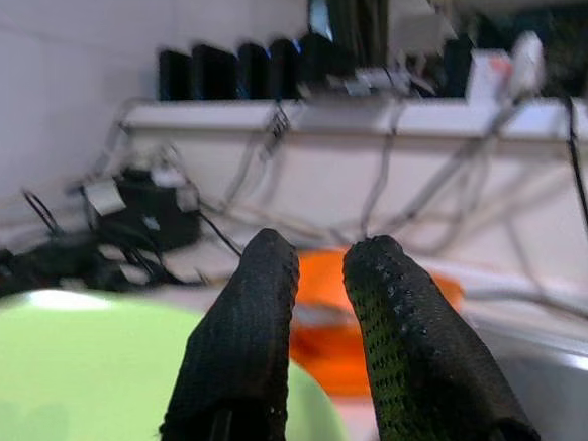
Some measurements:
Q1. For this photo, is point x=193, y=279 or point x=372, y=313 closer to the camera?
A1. Point x=372, y=313.

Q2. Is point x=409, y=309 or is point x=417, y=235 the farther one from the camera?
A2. Point x=417, y=235.

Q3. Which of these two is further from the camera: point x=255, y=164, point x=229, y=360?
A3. Point x=255, y=164.

